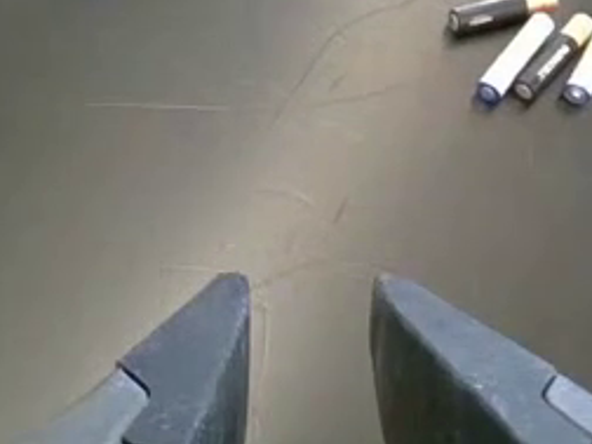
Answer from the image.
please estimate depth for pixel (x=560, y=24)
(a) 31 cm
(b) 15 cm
(a)

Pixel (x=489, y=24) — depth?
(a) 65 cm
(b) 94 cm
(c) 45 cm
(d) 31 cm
(d)

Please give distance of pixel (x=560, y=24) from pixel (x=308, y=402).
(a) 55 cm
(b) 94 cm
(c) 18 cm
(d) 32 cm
(c)

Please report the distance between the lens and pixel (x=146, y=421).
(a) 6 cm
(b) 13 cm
(a)

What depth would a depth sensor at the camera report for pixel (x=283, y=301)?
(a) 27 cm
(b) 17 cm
(a)

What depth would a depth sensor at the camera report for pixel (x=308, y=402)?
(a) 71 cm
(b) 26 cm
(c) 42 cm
(b)

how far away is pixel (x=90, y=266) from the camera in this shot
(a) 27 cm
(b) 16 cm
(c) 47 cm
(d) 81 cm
(a)

